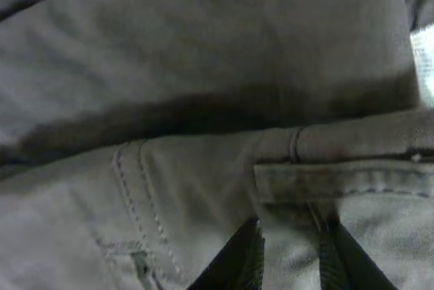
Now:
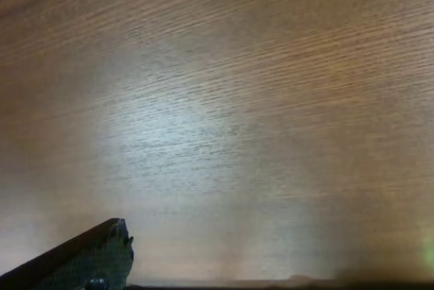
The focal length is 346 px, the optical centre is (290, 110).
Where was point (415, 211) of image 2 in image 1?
out of view
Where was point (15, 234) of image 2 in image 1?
out of view
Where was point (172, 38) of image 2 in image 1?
out of view
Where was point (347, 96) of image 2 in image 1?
out of view
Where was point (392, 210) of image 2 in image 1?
out of view
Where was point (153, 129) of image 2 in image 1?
out of view
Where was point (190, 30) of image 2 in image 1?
out of view
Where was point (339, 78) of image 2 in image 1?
out of view
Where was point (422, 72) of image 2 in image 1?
out of view
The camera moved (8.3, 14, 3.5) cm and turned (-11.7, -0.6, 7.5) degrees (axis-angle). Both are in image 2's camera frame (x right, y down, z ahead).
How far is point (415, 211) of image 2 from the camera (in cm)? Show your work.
In image 1: out of view, so can't triangulate
Depth by eye ~ 23.4 cm
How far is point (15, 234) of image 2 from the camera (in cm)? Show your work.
In image 1: out of view, so can't triangulate
Depth by eye ~ 38.5 cm
